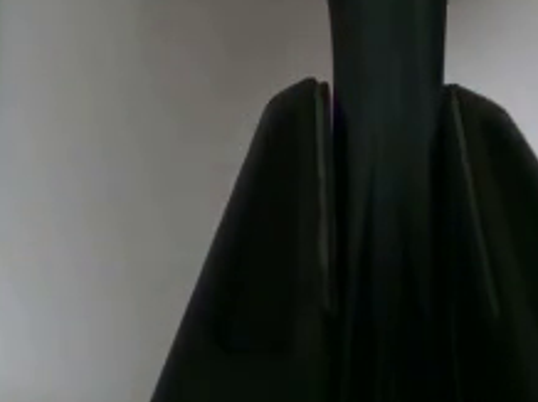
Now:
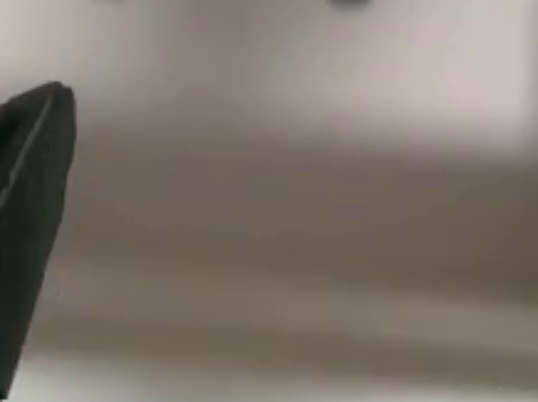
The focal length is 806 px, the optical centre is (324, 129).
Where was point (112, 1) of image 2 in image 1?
out of view
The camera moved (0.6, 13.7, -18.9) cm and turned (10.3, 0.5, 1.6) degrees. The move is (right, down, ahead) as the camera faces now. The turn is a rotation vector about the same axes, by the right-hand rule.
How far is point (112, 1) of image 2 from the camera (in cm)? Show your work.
In image 1: out of view, so can't triangulate
Estimated depth ≈ 39.9 cm
